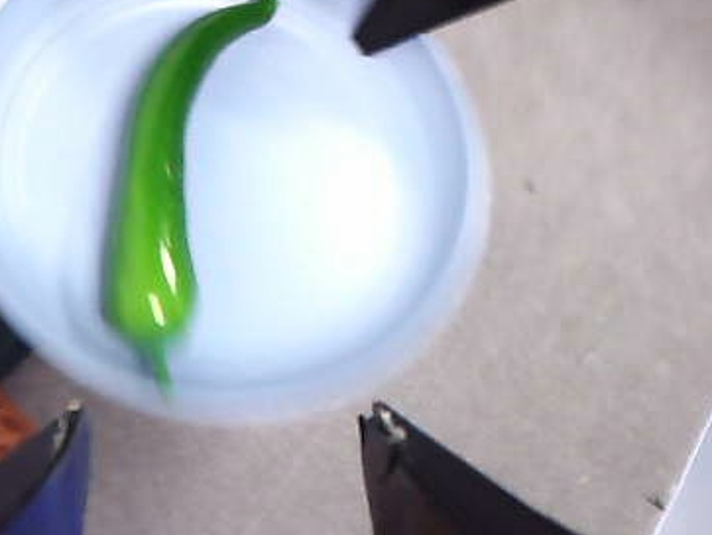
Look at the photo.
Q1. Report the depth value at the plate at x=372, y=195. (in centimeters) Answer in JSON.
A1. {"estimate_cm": 35.5}

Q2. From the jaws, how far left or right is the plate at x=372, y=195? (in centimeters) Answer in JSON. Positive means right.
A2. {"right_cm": 5.7}

